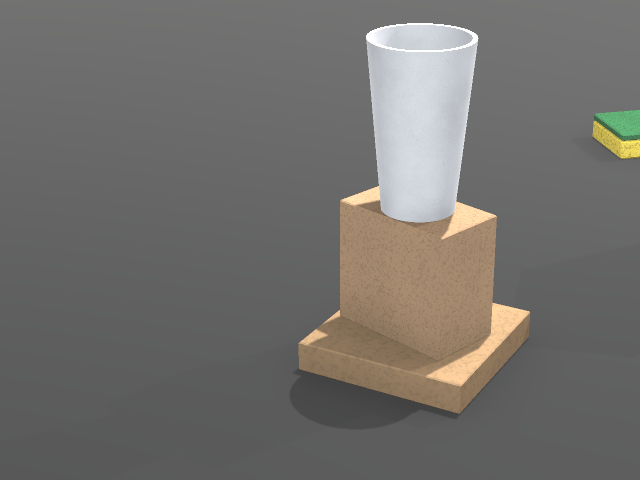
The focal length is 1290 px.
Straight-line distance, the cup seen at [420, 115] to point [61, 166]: 20.5 inches.
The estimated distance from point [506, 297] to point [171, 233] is 11.0 inches.
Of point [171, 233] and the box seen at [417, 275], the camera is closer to the box seen at [417, 275].
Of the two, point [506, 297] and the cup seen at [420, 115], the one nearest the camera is the cup seen at [420, 115].
